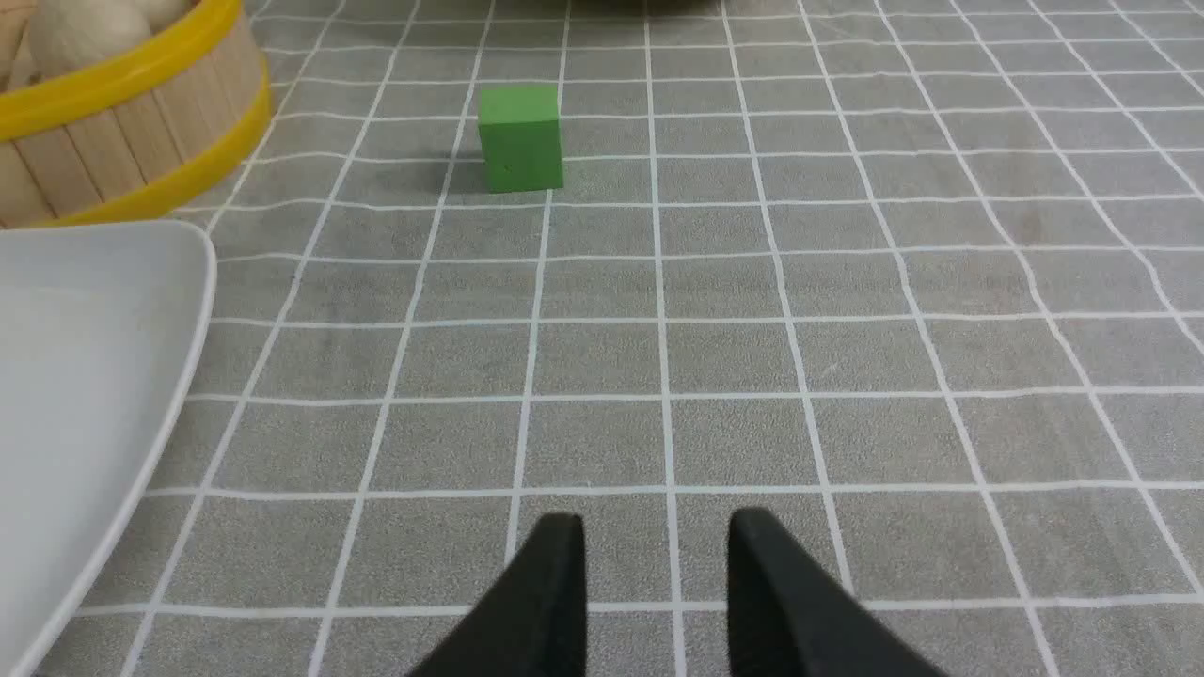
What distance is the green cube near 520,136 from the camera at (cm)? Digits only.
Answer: 35.8
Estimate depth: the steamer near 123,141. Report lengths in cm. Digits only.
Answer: 34.3
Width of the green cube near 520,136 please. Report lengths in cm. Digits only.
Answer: 3.4
